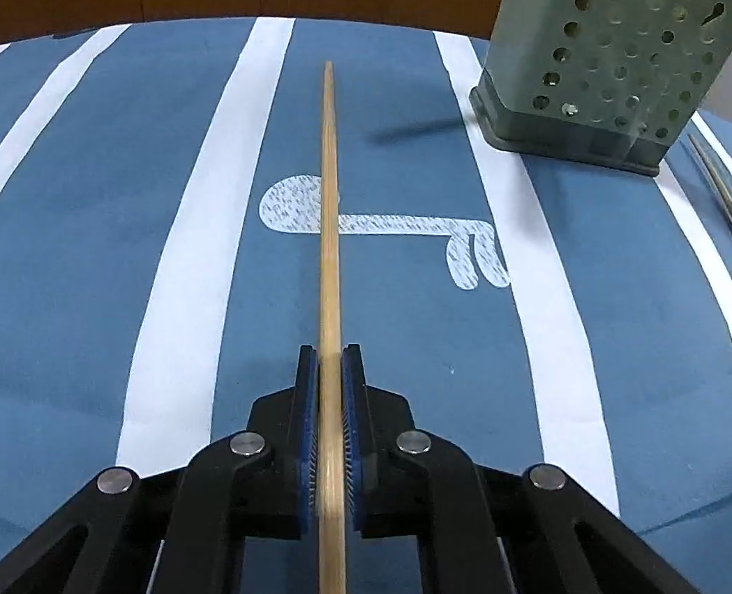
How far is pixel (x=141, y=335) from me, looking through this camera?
About 131 mm

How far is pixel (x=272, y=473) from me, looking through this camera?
About 71 mm

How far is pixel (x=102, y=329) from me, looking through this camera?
About 129 mm

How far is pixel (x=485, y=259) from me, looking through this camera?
About 169 mm

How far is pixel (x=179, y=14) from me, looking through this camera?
About 1029 mm

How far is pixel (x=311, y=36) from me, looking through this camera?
About 255 mm

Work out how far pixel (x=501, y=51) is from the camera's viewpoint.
About 191 mm

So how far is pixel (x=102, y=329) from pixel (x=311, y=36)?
About 235 mm

